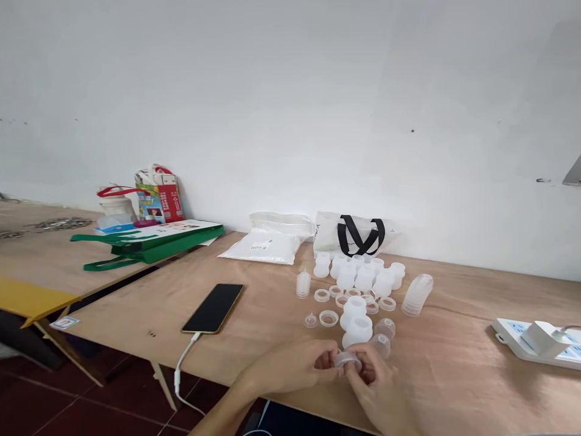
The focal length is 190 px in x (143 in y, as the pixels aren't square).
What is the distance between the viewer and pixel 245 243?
0.795 meters

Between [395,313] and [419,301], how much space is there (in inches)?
2.94

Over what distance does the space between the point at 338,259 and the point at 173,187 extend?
33.33 inches

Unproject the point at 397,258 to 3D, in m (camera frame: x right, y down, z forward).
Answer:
(0.440, 0.221, 0.734)

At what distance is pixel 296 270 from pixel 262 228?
1.130ft

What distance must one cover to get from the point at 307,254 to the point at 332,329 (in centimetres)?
36.5

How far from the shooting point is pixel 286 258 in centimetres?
66.5

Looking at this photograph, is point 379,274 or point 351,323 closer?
point 351,323

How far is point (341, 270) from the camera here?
551 mm

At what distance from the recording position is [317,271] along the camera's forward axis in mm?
607

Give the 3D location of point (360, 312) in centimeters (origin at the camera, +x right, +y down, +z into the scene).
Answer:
(14.0, 24.9, 36.4)

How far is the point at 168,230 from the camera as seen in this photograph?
31.84 inches

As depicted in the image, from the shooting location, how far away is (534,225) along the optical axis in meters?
0.534

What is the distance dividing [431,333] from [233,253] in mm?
653

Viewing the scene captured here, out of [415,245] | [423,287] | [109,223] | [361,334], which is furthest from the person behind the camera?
[109,223]

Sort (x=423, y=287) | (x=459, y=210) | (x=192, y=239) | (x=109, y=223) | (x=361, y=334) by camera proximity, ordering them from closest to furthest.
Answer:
(x=361, y=334) → (x=423, y=287) → (x=459, y=210) → (x=192, y=239) → (x=109, y=223)

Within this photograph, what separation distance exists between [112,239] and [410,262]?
1.052 metres

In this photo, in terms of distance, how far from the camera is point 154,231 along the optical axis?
2.620 feet

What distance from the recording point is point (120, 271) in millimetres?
675

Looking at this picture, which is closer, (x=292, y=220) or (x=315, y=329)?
(x=315, y=329)

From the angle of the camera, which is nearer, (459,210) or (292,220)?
(459,210)

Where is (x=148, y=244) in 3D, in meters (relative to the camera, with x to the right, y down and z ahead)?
(-0.451, 0.114, 0.696)

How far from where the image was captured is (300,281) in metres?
0.515
